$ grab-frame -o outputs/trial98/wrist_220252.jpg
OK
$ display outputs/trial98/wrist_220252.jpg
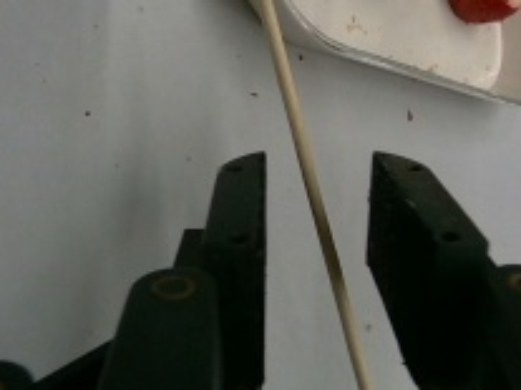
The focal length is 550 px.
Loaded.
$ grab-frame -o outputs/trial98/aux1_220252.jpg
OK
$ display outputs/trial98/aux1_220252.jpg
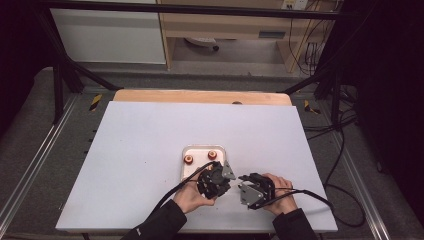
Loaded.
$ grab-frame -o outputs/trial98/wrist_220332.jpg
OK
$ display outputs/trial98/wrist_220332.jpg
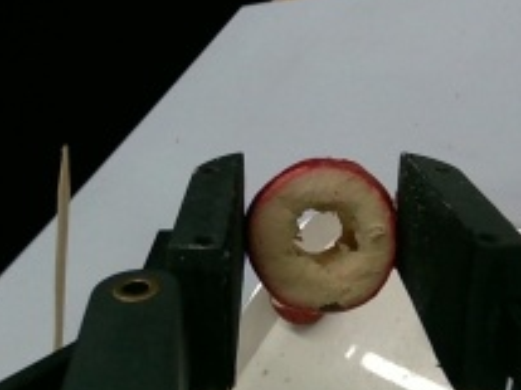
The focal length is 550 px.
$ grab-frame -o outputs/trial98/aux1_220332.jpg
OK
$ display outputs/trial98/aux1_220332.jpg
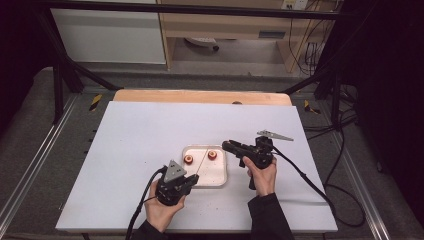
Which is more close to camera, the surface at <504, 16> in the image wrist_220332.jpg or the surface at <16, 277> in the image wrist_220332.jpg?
the surface at <504, 16> in the image wrist_220332.jpg

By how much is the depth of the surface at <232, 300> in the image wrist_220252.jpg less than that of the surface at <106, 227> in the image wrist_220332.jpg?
40.2cm

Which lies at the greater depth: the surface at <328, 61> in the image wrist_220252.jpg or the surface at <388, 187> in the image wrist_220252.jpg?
the surface at <328, 61> in the image wrist_220252.jpg

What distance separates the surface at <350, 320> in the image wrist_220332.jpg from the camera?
~25.3cm

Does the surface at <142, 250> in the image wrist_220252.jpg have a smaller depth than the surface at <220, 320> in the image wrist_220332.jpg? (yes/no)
no

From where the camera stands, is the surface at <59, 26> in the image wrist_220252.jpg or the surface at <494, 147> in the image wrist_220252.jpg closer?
the surface at <59, 26> in the image wrist_220252.jpg

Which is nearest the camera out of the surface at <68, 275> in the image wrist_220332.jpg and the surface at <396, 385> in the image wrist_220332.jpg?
the surface at <396, 385> in the image wrist_220332.jpg

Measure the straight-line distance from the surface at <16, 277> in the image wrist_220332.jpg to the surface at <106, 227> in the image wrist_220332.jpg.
~11.5cm

